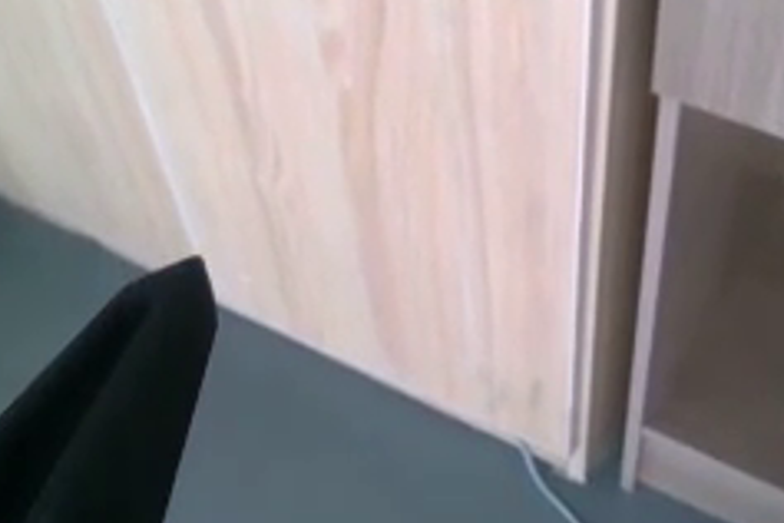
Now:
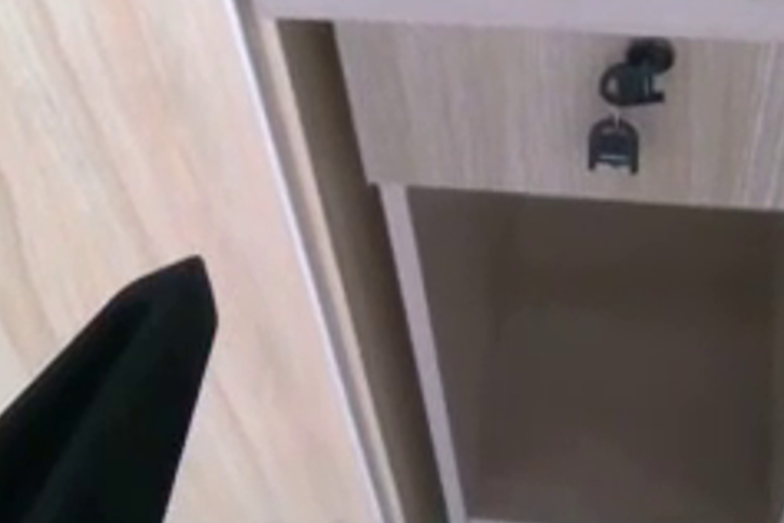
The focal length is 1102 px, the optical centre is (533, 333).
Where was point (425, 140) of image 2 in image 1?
[706, 66]
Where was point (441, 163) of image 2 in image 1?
[714, 89]
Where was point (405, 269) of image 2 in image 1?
[657, 177]
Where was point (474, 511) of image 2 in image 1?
[649, 420]
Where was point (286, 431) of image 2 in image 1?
[519, 287]
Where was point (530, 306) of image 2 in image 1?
[756, 273]
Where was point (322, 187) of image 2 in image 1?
[614, 85]
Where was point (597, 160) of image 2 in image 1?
out of view
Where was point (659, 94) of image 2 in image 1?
out of view
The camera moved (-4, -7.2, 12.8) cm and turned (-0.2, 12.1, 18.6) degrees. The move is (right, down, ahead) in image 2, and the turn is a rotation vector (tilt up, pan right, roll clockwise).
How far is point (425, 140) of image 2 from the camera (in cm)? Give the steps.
In image 1: (706, 66)
Lens distortion: small
With the camera's turn undone = (706, 66) rotated by (0.2, -12.1, -18.6) degrees = (381, 59)
Parallax in y = 59 − 140 = -81 px
Pixels from centre = 59 − 333 = -274 px
Depth = (focal length × move down − pixels from centre × move ahead) ÷ parallax = (1102 × (-7.2) − (-274) × 12.8) ÷ (-81) = (-7934.4 − (-3507.2)) ÷ (-81) = -4427.2 ÷ (-81) = 54.7 cm
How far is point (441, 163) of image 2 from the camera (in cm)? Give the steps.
In image 1: (714, 89)
Lens distortion: small
With the camera's turn undone = (714, 89) rotated by (0.2, -12.1, -18.6) degrees = (396, 79)
Parallax in y = 79 − 163 = -84 px
Pixels from centre = 79 − 333 = -254 px
Depth = (focal length × move down − pixels from centre × move ahead) ÷ parallax = (1102 × (-7.2) − (-254) × 12.8) ÷ (-84) = (-7934.4 − (-3251.2)) ÷ (-84) = -4683.2 ÷ (-84) = 55.8 cm
